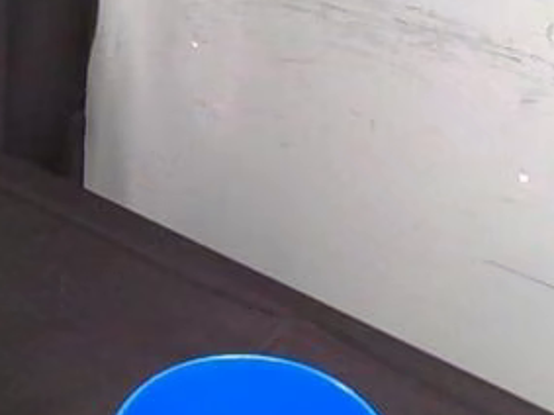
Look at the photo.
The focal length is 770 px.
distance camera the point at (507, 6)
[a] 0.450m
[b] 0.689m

b

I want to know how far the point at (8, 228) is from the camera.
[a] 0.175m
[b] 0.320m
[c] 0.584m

c

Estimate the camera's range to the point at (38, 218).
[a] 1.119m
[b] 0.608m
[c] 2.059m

b

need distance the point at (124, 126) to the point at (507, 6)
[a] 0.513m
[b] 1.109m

a

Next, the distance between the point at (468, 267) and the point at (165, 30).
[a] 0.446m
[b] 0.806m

a

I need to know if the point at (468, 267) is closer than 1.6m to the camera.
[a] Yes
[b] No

a

